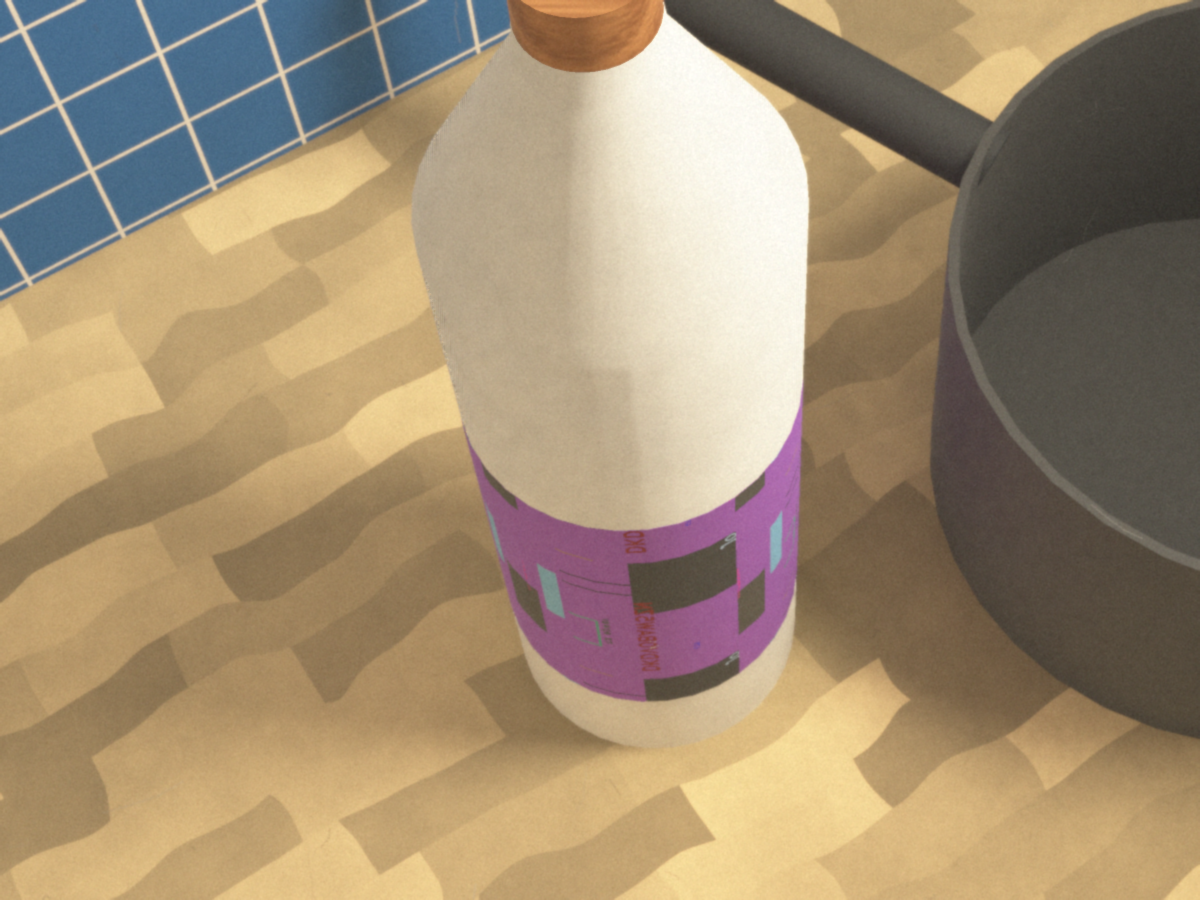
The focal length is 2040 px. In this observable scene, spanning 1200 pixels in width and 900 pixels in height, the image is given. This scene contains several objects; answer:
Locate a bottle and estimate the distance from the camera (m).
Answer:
[627, 359], 0.429 m

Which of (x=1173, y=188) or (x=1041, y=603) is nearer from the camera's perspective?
(x=1041, y=603)

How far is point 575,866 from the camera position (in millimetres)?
619

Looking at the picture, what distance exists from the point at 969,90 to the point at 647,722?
0.278 metres

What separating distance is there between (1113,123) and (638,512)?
0.827 ft

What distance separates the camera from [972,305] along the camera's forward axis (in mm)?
671

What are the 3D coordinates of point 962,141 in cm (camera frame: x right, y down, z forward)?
(10.6, -9.0, 59.5)

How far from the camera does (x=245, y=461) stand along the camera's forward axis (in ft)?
2.275

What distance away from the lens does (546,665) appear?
611 millimetres

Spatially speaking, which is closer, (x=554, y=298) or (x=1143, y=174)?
(x=554, y=298)

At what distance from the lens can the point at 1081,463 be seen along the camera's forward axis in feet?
2.185

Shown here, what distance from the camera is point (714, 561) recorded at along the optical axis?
525 mm

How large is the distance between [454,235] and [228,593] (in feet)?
0.890

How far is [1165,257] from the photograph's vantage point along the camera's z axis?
0.701m

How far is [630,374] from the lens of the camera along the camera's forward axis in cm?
43.2

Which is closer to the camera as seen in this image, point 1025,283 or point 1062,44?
point 1025,283

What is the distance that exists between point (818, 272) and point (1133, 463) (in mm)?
127

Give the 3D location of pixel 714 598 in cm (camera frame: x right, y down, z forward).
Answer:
(3.1, 4.0, 54.5)
